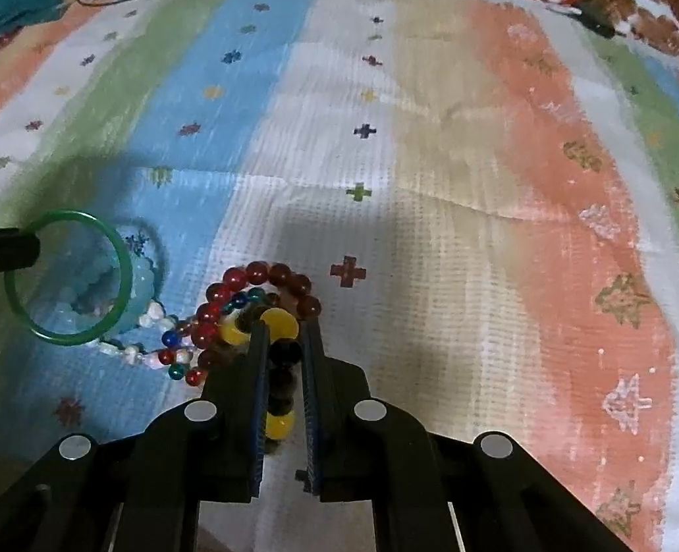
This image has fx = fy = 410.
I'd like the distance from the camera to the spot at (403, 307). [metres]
0.220 metres

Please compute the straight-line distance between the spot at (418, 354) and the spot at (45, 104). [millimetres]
422 millimetres

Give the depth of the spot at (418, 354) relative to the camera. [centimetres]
20.8 centimetres

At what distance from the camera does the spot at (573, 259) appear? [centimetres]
23.7 centimetres

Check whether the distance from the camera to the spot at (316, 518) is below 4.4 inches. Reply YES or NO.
NO

